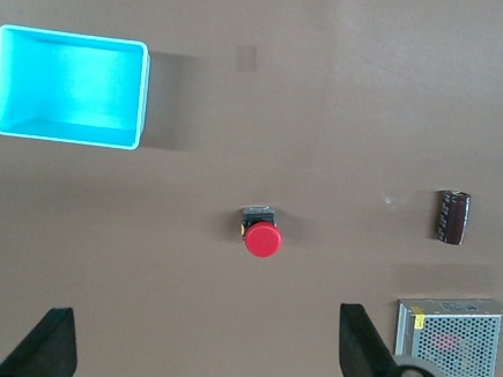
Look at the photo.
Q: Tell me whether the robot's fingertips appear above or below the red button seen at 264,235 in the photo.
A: below
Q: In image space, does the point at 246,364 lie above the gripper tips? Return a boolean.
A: false
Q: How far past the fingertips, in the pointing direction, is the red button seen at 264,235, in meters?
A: 0.306 m
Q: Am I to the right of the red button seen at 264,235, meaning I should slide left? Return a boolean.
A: false
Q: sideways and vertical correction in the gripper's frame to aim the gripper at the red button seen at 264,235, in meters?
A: right by 0.037 m, down by 0.058 m
